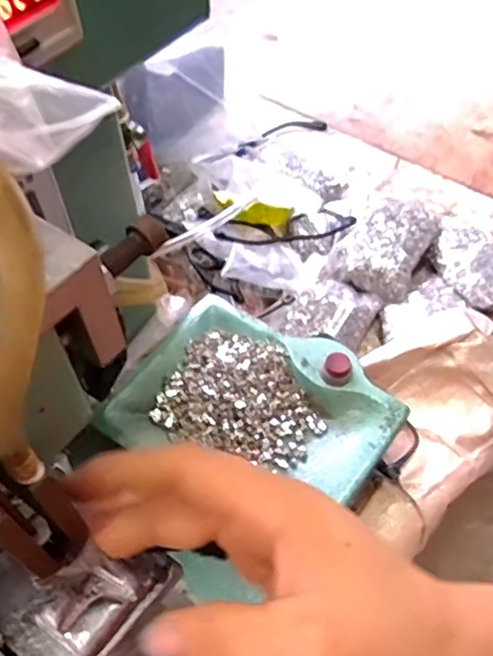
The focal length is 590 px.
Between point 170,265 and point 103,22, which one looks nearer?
point 103,22

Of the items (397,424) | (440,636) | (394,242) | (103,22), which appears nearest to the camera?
(440,636)

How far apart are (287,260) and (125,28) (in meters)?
0.32

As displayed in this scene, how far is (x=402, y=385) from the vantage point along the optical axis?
51.0cm

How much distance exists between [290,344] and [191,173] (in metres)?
0.27

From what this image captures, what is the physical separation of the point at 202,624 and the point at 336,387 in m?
0.27

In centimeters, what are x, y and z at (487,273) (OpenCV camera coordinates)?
(22.6, -4.9, 57.0)

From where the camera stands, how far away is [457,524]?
60.9cm

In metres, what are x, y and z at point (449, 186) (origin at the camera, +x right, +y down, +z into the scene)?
(0.239, -0.164, 0.726)

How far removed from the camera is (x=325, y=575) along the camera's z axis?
18.2 centimetres

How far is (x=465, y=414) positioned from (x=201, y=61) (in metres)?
0.45

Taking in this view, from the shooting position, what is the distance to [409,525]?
1.424 ft

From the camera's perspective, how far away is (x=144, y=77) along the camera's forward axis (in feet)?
1.84

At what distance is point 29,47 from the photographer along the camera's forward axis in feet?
0.64

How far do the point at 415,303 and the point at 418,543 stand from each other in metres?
0.22

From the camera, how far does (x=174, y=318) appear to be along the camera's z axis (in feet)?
1.54

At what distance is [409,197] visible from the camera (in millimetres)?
698

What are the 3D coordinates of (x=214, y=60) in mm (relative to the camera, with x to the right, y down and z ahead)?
(-35, -285, 678)

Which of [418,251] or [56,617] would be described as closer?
[56,617]

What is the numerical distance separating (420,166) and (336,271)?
25.4 cm

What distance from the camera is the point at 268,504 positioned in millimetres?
194

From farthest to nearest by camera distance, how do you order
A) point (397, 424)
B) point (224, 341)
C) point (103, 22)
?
point (224, 341) > point (397, 424) > point (103, 22)

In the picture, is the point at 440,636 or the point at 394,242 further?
the point at 394,242
